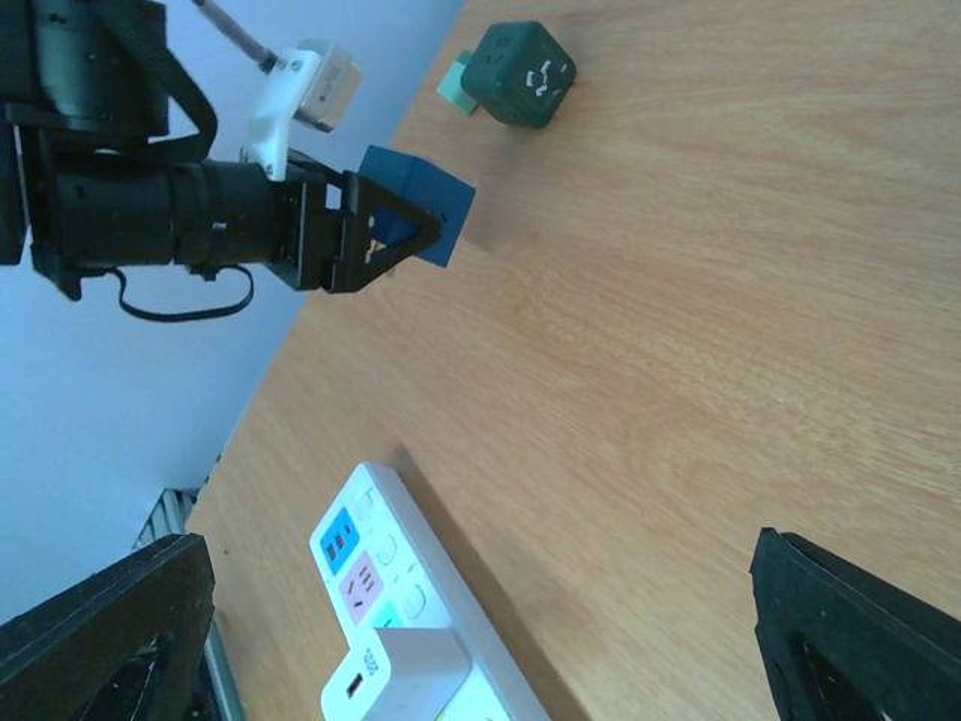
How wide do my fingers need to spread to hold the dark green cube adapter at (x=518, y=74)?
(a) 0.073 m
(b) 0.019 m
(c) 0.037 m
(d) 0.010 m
(a) 0.073 m

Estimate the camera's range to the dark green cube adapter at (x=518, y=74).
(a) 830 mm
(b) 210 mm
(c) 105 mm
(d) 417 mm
(d) 417 mm

